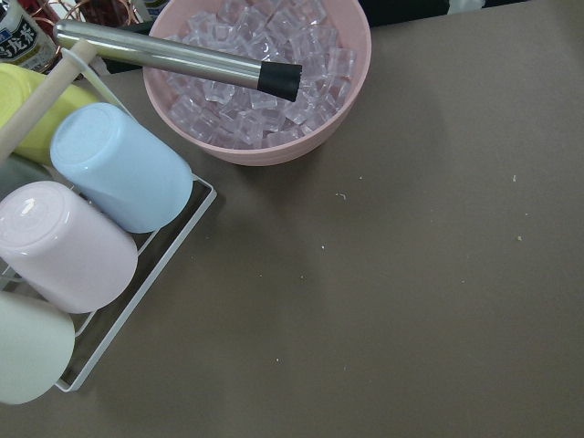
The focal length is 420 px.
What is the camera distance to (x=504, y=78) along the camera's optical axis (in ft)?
1.488

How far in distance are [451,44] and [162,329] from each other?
43.2 cm

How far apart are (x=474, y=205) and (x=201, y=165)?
0.928 feet

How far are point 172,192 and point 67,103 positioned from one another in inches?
4.49

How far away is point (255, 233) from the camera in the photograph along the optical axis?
0.427 m

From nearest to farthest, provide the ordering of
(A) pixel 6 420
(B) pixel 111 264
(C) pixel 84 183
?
(C) pixel 84 183
(B) pixel 111 264
(A) pixel 6 420

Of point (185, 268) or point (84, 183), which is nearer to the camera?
point (84, 183)

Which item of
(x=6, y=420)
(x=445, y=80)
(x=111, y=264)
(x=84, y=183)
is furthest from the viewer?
(x=445, y=80)

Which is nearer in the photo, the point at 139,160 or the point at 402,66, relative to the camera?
the point at 139,160

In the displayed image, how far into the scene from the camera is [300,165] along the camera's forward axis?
1.461 ft

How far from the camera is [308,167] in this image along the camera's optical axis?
444 mm

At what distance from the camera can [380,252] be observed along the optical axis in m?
0.408

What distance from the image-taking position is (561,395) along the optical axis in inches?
13.97

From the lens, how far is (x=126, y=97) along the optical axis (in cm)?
49.7

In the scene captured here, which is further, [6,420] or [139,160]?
[6,420]

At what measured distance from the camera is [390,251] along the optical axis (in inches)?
16.04

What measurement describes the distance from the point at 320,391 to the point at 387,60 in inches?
13.96

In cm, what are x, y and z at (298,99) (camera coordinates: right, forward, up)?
(0.6, 41.1, 11.9)

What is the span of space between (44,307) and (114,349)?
0.357ft

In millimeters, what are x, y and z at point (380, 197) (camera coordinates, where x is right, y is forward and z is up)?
(88, 425, 24)

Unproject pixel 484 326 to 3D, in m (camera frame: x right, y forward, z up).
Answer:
(0.171, 0.378, -0.093)

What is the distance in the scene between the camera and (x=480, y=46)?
469 millimetres

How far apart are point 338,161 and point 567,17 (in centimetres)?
30.8
